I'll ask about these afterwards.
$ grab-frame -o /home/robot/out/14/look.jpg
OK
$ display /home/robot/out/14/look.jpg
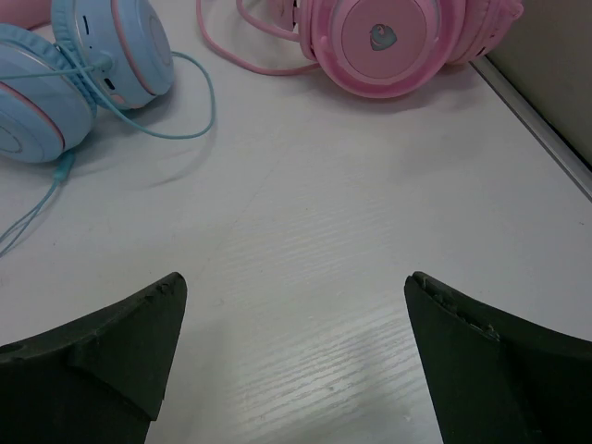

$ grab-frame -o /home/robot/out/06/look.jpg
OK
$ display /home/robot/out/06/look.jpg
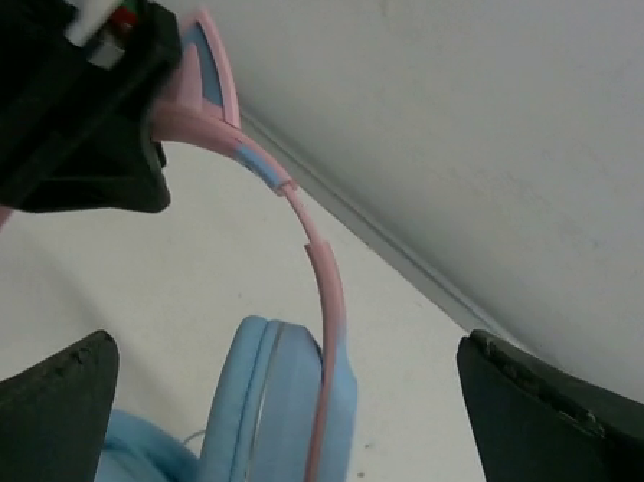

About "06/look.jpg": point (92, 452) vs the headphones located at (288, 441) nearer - Point (92, 452).
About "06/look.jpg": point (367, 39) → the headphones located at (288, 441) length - 51.9 centimetres.
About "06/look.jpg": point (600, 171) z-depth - 52.7 centimetres.
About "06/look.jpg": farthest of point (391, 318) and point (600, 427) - Point (391, 318).
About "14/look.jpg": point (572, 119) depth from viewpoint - 29.5 centimetres.
